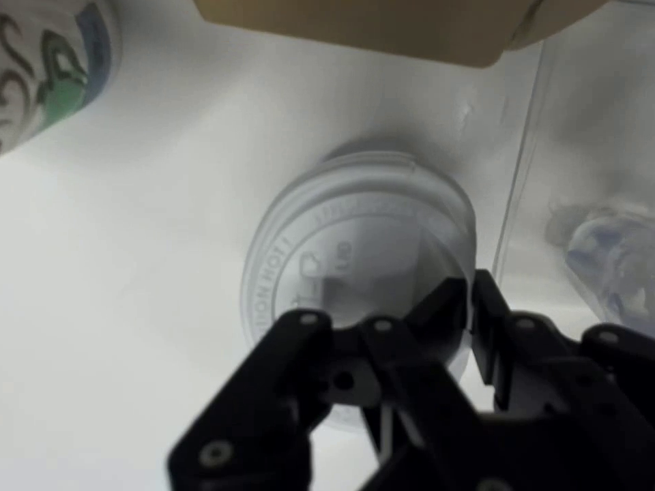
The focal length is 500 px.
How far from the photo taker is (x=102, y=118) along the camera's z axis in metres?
0.206

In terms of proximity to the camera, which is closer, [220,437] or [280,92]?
[220,437]

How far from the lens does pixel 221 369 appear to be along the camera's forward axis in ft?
0.820

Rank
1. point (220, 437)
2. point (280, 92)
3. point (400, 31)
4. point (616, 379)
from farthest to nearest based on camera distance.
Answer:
point (280, 92) > point (400, 31) > point (616, 379) > point (220, 437)

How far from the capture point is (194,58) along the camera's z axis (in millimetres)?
194

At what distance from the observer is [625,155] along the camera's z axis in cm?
19.5

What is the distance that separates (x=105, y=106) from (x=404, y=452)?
17.9 cm

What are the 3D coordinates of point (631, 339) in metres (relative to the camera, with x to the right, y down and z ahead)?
(0.072, 0.022, 0.113)

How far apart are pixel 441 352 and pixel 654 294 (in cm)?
9.9

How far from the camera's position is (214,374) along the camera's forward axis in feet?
0.825

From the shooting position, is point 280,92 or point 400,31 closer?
point 400,31

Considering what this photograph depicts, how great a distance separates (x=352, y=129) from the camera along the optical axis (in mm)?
200

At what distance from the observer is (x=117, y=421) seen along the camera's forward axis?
268 mm

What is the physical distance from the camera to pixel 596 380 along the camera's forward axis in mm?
93

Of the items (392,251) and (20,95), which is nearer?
(20,95)

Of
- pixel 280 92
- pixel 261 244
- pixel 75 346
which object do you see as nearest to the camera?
pixel 261 244

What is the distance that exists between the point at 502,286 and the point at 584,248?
0.039m

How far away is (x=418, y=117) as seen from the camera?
196 mm

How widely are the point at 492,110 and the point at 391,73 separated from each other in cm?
4.2

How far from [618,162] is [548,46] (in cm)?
5.6

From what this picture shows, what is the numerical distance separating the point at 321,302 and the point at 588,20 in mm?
141

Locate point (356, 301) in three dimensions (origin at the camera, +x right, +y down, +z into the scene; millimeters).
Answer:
(9, 18, 160)

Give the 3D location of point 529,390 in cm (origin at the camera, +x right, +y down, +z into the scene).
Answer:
(4.5, 3.3, 10.9)
